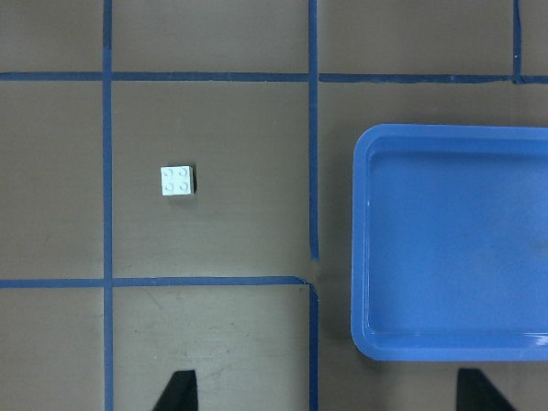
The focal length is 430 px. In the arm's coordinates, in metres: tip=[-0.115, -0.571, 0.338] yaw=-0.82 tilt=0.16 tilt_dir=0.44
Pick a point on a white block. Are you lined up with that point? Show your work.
White block: pixel (176, 178)
Spot straight below the gripper: (296, 281)
Gap right in the image ≈ -0.134 m
Gap up in the image ≈ 0.122 m
Image right, in the arm's axes = (cos(yaw), sin(yaw)) = (cos(-0.82), sin(-0.82)) = (0.682, -0.731)
Image up, in the arm's axes = (-sin(yaw), cos(yaw)) = (0.731, 0.682)
Move = gap right × image right + gap up × image up = -0.134 × (0.682, -0.731) + 0.122 × (0.731, 0.682) = (-0.002, 0.181) m
New position = tip + move = (-0.115, -0.571) + (-0.002, 0.181) = (-0.117, -0.390) m
Length of the move = √((-0.002)² + 0.181²) = 0.181 m
Lined up (within 0.02 m)? 0.181 ≥ 0.02, so no
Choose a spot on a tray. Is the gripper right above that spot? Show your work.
Tray: pixel (470, 215)
Spot straight below the gripper: (296, 281)
Gap right in the image ≈ 0.210 m
Gap up in the image ≈ 0.073 m
Image right, in the arm's axes = (cos(yaw), sin(yaw)) = (cos(-0.82), sin(-0.82)) = (0.682, -0.731)
Image up, in the arm's axes = (-sin(yaw), cos(yaw)) = (0.731, 0.682)
Move = gap right × image right + gap up × image up = 0.210 × (0.682, -0.731) + 0.073 × (0.731, 0.682) = (0.197, -0.104) m
New position = tip + move = (-0.115, -0.571) + (0.197, -0.104) = (0.082, -0.675) m
Length of the move = √(0.197² + (-0.104)²) = 0.223 m
Lined up (within 0.02 m)? 0.223 ≥ 0.02, so no
